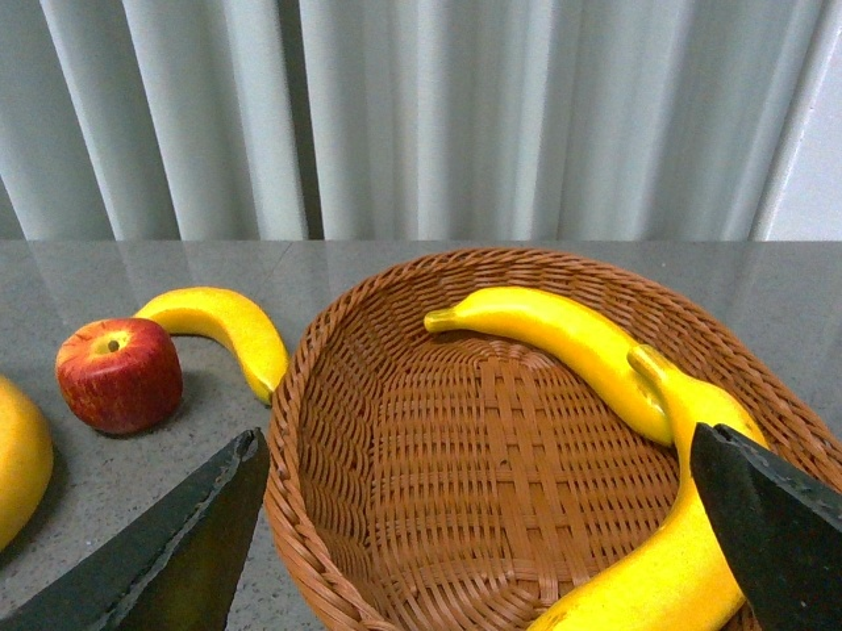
> Determine whether the banana at <225, 330> is positioned to the right of the gripper in the frame.
no
> What is the distance that the fingertips are from the loose apple at <120, 375>?
approx. 0.279 m
> How far does the banana at <225, 330> lie from the point of view of this shot?
approx. 0.390 m
